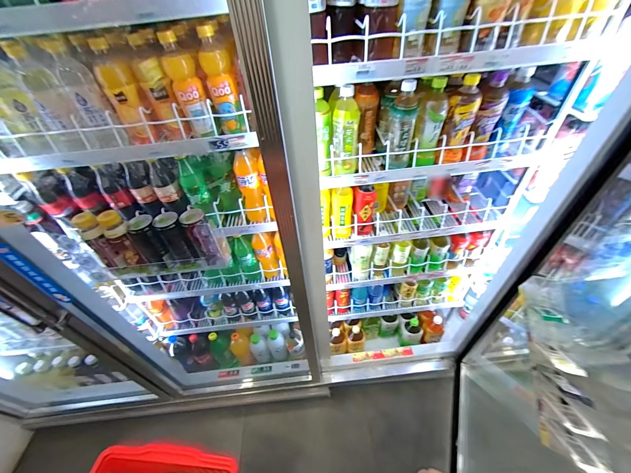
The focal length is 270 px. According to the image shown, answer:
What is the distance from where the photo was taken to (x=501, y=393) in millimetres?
1283

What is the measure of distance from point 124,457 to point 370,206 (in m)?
0.818

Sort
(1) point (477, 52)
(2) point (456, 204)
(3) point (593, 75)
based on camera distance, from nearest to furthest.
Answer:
(1) point (477, 52), (3) point (593, 75), (2) point (456, 204)

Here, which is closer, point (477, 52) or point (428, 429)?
point (477, 52)

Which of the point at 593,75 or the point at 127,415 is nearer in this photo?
the point at 593,75

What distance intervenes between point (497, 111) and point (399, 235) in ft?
1.381

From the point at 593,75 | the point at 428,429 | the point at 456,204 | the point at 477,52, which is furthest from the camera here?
the point at 428,429

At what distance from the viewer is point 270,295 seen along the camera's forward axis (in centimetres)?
111.8

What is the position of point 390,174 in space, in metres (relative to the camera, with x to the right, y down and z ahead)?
(0.202, -0.168, 0.719)

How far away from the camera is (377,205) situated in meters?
0.955

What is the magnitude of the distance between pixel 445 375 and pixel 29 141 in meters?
1.721

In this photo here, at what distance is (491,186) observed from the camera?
1052 mm

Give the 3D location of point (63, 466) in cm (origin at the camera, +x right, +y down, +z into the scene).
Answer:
(-118.0, 107.8, 124.9)

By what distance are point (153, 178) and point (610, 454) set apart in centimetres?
105.9

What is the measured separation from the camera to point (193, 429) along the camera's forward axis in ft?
4.359

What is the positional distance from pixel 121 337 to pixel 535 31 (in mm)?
1658

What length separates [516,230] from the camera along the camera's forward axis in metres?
0.957

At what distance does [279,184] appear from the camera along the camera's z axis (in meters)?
0.501

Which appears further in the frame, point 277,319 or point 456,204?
point 277,319

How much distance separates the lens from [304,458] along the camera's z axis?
1241 millimetres

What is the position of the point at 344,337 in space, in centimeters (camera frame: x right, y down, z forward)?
(14.0, 48.9, 128.6)

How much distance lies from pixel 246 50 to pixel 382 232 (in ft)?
2.334

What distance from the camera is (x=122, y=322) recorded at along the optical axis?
1149 mm
